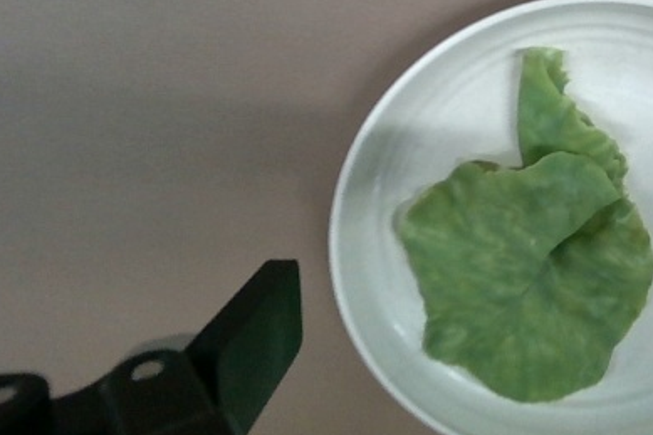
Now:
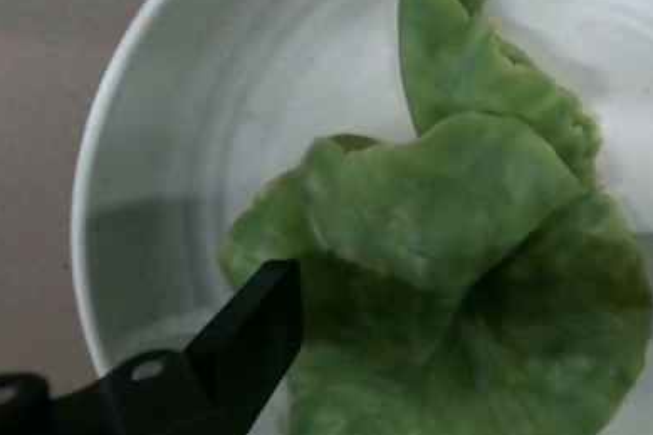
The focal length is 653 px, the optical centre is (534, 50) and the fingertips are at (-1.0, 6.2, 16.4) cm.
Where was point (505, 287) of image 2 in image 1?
[569, 251]
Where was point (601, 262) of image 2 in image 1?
[625, 239]
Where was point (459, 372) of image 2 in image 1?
[540, 300]
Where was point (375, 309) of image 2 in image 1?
[493, 263]
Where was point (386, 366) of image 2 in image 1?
[497, 297]
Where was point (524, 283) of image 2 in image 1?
[580, 248]
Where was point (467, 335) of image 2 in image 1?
[547, 278]
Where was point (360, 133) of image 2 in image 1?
[487, 159]
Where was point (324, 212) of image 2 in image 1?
[465, 206]
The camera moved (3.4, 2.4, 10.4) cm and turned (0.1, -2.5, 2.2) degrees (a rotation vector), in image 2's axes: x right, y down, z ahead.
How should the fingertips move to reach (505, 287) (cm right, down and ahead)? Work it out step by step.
Match in image 1: (569, 251)
Lens distortion: small
Without the rotation = (569, 251) rotated by (-0.1, 2.5, -2.2) degrees = (605, 251)
Disparity in x = 605 − 505 = 100 px
Pixels from centre = 605 − 534 = 71 px
Depth = (focal length × move right − pixels from centre × move ahead) ÷ disparity = (653 × 3.4 − 71 × 10.4) ÷ 100 = (2220.2 − 738.4) ÷ 100 = 1481.8 ÷ 100 = 14.8 cm
Right of the camera = (x − centre x) × depth ÷ focal length = (505 − 534) × 14.8 ÷ 653 = -0.7 cm
Down from the camera = (y − centre y) × depth ÷ focal length = (287 − 50) × 14.8 ÷ 653 = 5.4 cm
Offset = (right, down, depth) − fingertips = (-0.7, 5.4, 14.8) − (-1.0, 6.2, 16.4) = (0.3, -0.8, -1.6) cm
Between the fingers? yes
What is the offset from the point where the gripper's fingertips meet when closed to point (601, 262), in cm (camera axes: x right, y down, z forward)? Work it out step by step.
Match in image 1: (625, 239)
Lens distortion: small
Without the rotation = (625, 239) rotated by (-0.1, 2.5, -2.2) degrees = (662, 237)
Disparity in x = 662 − 601 = 61 px
Pixels from centre = 662 − 534 = 128 px
Depth = (focal length × move right − pixels from centre × move ahead) ÷ disparity = (653 × 3.4 − 128 × 10.4) ÷ 61 = (2220.2 − 1331.2) ÷ 61 = 889 ÷ 61 = 14.6 cm
Right of the camera = (x − centre x) × depth ÷ focal length = (601 − 534) × 14.6 ÷ 653 = 1.5 cm
Down from the camera = (y − centre y) × depth ÷ focal length = (262 − 50) × 14.6 ÷ 653 = 4.7 cm
Offset = (right, down, depth) − fingertips = (1.5, 4.7, 14.6) − (-1.0, 6.2, 16.4) = (2.5, -1.5, -1.8) cm
Between the fingers? maybe
